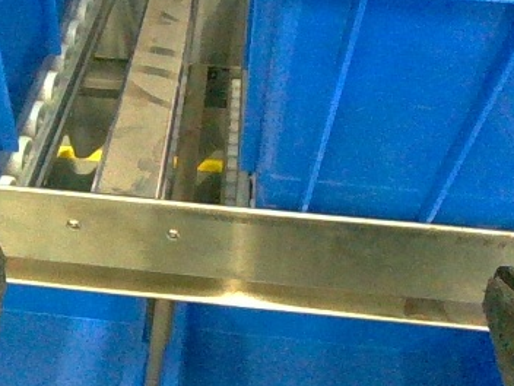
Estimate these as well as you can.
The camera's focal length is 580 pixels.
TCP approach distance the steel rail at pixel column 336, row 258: 16cm
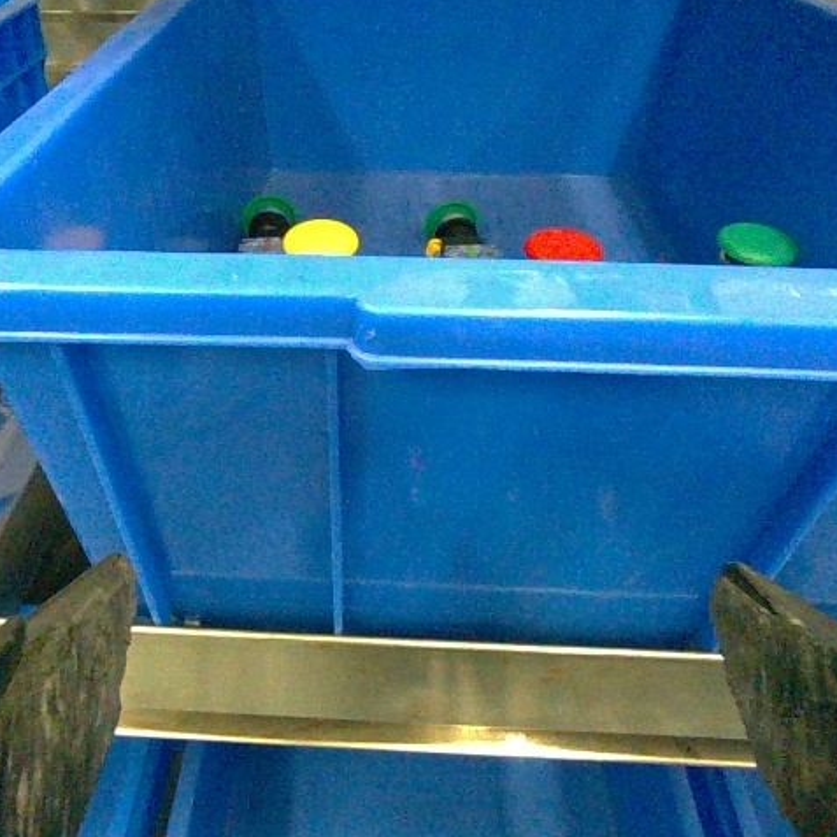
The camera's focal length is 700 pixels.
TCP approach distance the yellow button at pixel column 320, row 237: 35cm
